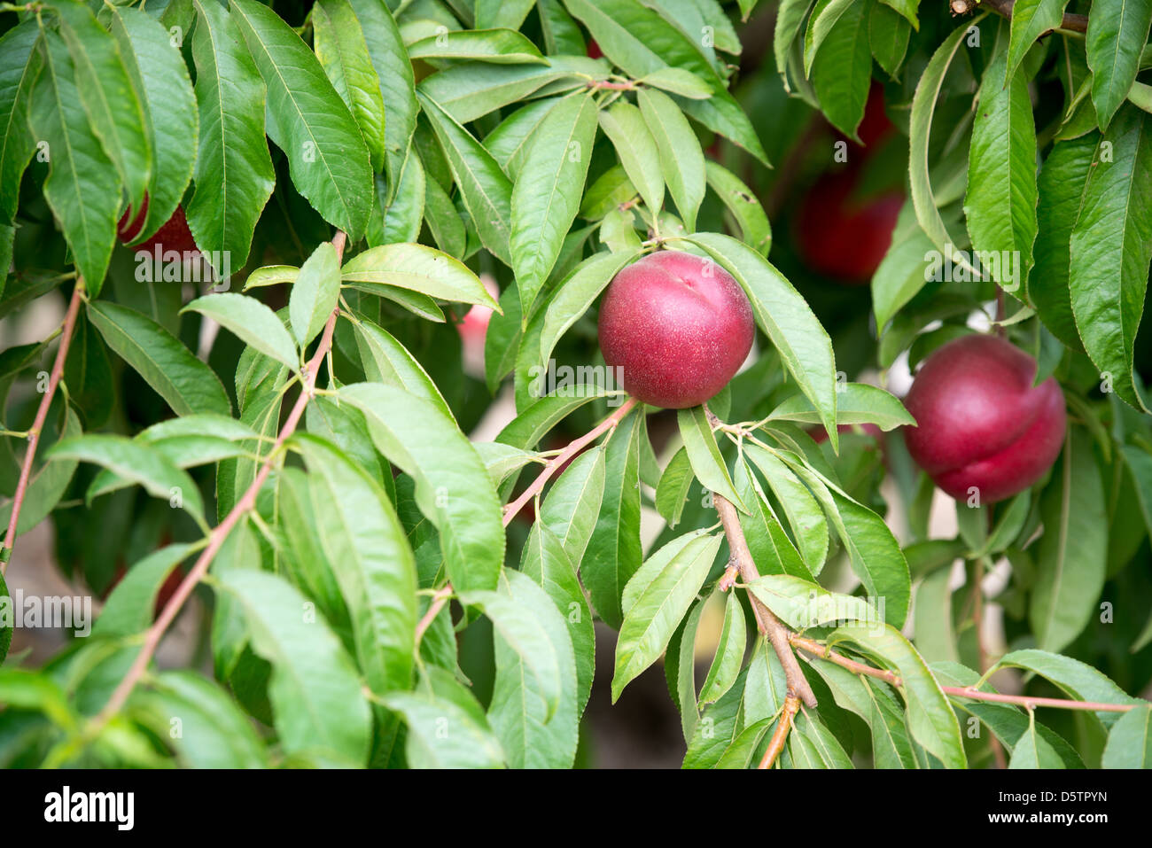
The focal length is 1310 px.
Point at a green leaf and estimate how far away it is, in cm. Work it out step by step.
Pixel: (73, 166)
Endpoints: (46, 30), (99, 291)
Apparent size = √((99 − 46)² + (291 − 30)²) = 266 px
Actual size ≈ 11.0 cm
Distance from the camera = focal length × actual size / apparent size = 1310 × 11.0 / 266 = 54.2 cm
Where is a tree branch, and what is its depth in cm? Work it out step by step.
Pixel: (227, 522)
Endpoints: (96, 729), (345, 235)
Apparent size = √((345 − 96)² + (729 − 235)²) = 553 px
Actual size ≈ 20.1 cm
Distance from the camera = focal length × actual size / apparent size = 1310 × 20.1 / 553 = 47.6 cm
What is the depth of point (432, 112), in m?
0.675
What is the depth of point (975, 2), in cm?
66.9
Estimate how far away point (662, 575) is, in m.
0.603
